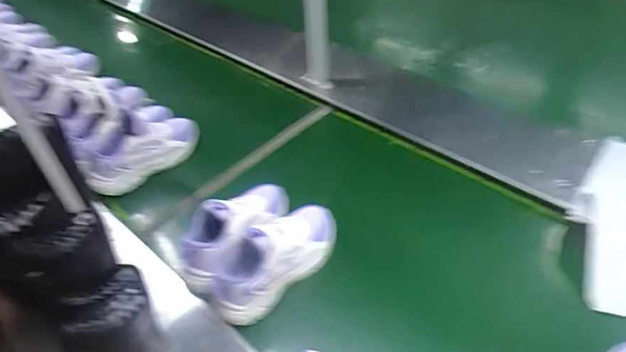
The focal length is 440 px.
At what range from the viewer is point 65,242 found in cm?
67.0

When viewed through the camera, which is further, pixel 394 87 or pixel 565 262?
pixel 394 87

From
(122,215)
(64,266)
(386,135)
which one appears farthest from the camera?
(386,135)

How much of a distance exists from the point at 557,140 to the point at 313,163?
52.1 centimetres

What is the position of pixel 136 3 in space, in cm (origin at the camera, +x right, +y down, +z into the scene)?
(-69.0, -67.8, 172.4)

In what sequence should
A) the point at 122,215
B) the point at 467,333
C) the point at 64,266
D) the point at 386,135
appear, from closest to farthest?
1. the point at 64,266
2. the point at 467,333
3. the point at 122,215
4. the point at 386,135

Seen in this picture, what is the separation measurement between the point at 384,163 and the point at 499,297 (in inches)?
14.77

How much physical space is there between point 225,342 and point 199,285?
10.7cm

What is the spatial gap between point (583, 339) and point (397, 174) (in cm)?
45.6

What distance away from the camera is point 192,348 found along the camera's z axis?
681mm

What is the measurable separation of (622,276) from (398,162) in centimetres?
45.8

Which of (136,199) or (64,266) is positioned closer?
(64,266)

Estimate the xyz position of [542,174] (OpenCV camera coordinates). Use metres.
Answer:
(0.459, -0.004, 0.880)

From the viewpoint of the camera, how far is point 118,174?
934 millimetres

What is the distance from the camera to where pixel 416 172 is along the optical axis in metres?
0.971

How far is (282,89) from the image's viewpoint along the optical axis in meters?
1.242

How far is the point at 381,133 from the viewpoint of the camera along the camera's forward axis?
1040 mm

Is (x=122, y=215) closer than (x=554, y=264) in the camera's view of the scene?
No

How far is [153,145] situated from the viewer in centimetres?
97.8

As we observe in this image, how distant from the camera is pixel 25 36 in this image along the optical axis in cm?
144.2

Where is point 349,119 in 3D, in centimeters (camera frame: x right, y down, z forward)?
(8.8, -13.9, 107.2)

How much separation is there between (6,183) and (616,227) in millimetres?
1013

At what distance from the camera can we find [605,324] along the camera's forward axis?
2.283 feet
